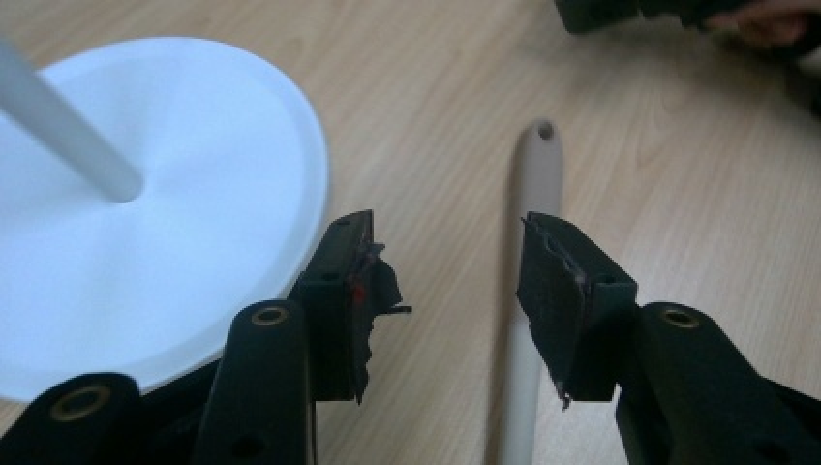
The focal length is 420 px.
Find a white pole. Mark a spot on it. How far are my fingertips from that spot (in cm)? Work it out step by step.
Where the fingertips would meet: pixel (448, 240), depth: about 11.2 cm
White pole: pixel (31, 103), depth: about 15.8 cm
Ahead = object depth - fingertip depth = 15.8 - 11.2 = 4.6 cm
Right of the fingertips: about -15.3 cm
Down from the fingertips: about -5.1 cm
Distance = sqrt(ahead^2 + right^2 + down^2) = sqrt(4.6^2 + (-15.3)^2 + (-5.1)^2) = 16.8 cm
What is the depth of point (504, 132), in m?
0.245
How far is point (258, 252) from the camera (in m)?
0.205
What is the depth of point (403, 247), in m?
0.217
